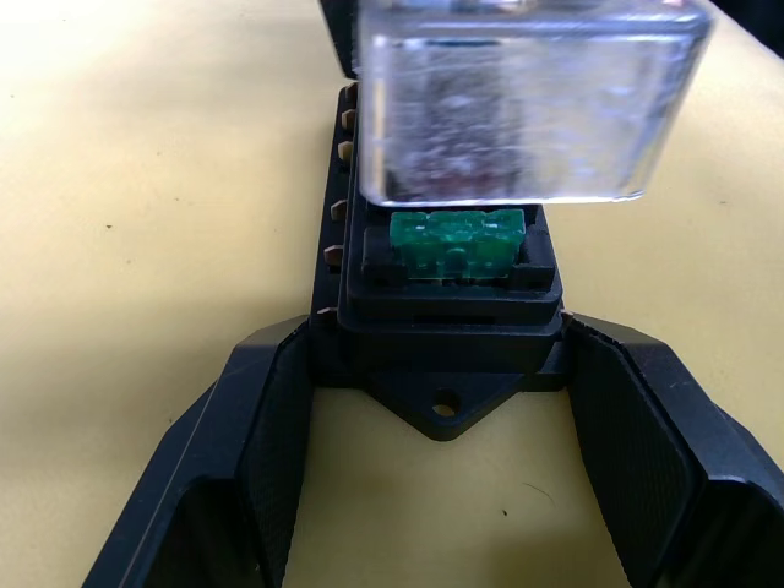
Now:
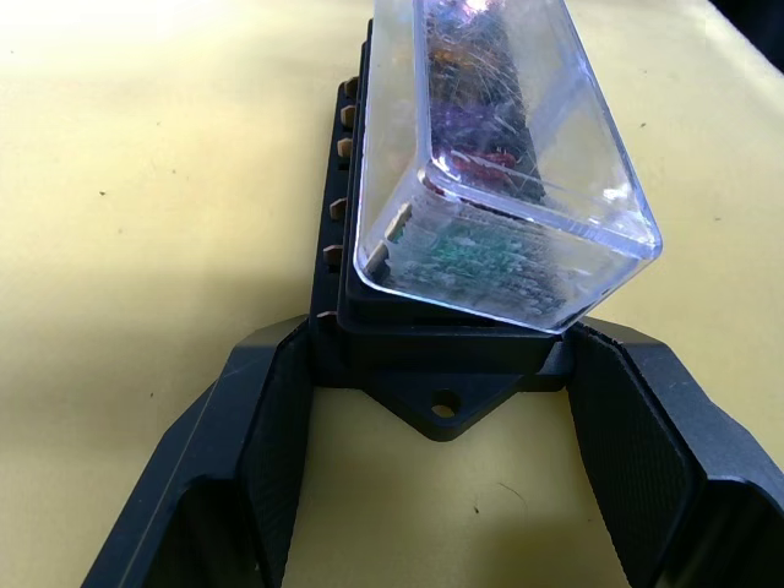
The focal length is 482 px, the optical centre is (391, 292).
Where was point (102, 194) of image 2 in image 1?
[107, 225]
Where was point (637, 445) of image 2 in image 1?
on the gripper
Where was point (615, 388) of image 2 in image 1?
on the gripper
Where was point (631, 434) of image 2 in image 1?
on the gripper
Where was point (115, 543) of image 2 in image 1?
on the gripper
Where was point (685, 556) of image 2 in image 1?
on the gripper
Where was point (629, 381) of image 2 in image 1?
on the gripper
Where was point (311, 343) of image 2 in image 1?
on the gripper
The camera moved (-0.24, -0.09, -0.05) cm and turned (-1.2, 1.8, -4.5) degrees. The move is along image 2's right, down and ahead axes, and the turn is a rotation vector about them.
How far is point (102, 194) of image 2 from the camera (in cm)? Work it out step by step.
In image 1: (107, 225)
Lens distortion: small
With the camera's turn undone = (107, 225) rotated by (1.2, -1.8, 4.5) degrees = (92, 190)
Parallax in x = 92 - 102 = -10 px
Pixels from centre = 92 - 391 = -299 px
Depth = (focal length × move right - pixels from centre × move ahead) / parallax = (482 × (-0.24) - (-299) × (-0.05)) / (-10) = (-115.68 - 14.95) / (-10) = -130.63 / (-10) = 13.1 cm
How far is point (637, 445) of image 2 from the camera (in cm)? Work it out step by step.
In image 1: it moves with the camera, so can't triangulate
Depth by eye ≈ 6.7 cm
